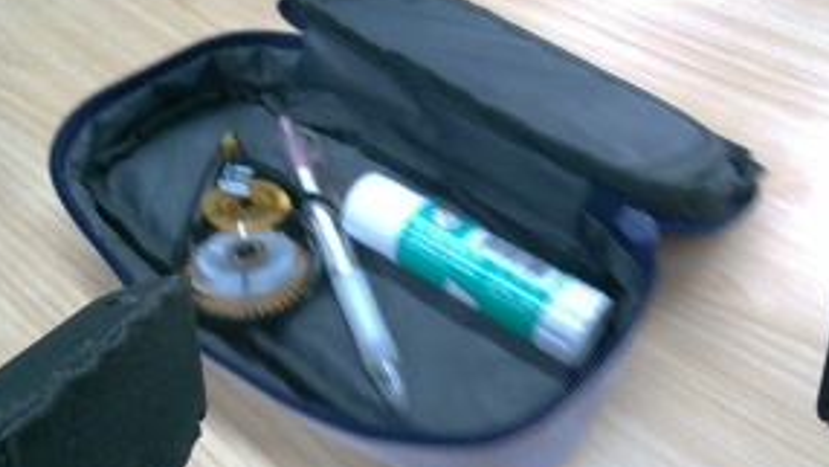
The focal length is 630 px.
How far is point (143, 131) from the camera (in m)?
0.263
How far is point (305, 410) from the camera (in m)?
0.171
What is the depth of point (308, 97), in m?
0.286
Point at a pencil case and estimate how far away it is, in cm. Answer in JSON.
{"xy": [439, 100], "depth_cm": 23.6}
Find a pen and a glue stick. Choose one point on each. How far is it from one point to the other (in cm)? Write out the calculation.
Pen: at (378, 349), depth ≈ 20.9 cm
Glue stick: at (546, 306), depth ≈ 19.7 cm
Difference across the image ≈ 5.6 cm
Depth difference = 20.9 − 19.7 = 1.2 cm
Straight-line distance = √(difference across the image² + depth difference²) = √(5.6² + 1.2²) = 5.7 cm
